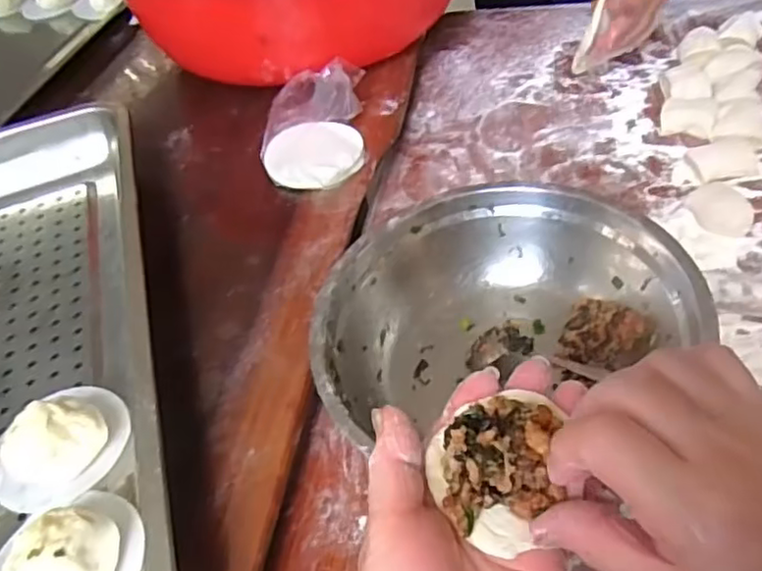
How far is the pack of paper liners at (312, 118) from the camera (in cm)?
56.8
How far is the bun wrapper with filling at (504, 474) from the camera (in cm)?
26.5
